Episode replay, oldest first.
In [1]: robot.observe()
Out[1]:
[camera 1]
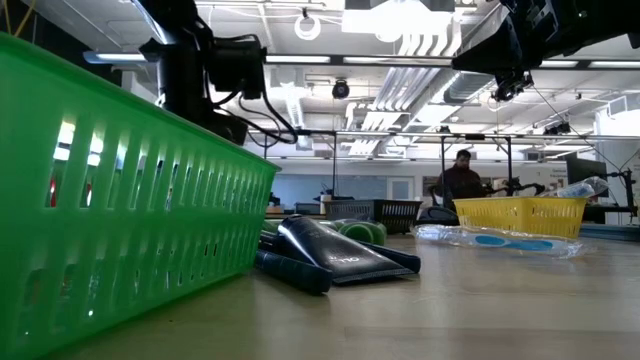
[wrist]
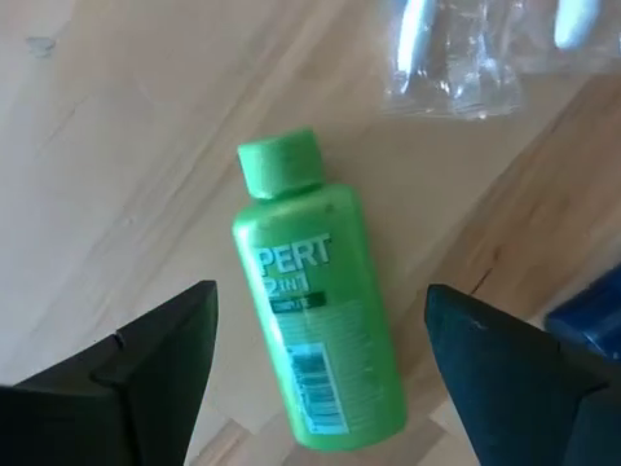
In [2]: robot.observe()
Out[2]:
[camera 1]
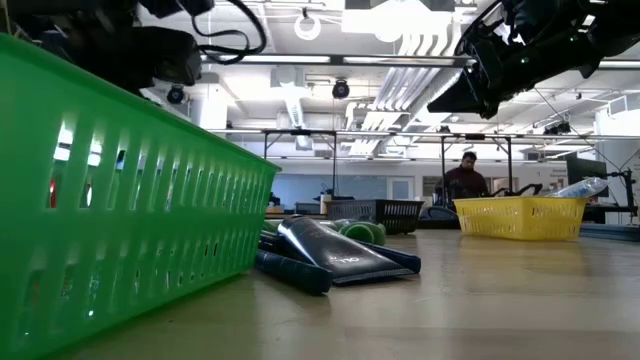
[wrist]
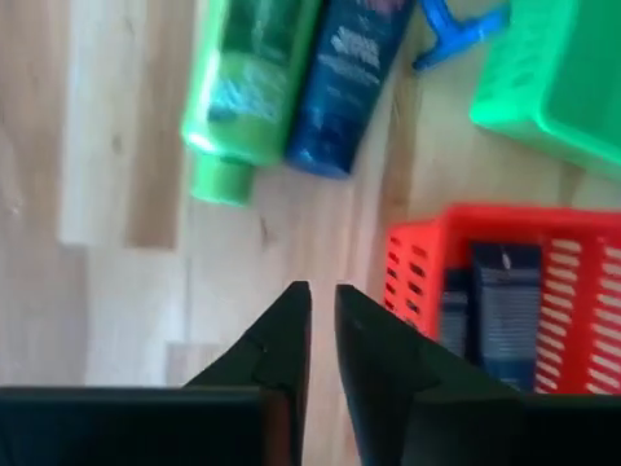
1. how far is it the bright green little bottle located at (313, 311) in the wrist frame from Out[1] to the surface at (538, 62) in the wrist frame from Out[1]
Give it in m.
0.098
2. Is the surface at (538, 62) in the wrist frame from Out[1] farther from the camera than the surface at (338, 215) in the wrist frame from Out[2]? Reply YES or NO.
NO
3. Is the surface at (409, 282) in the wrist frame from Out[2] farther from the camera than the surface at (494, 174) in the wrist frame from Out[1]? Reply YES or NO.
YES
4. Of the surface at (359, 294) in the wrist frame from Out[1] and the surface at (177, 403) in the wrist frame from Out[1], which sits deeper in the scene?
surface at (359, 294) in the wrist frame from Out[1]
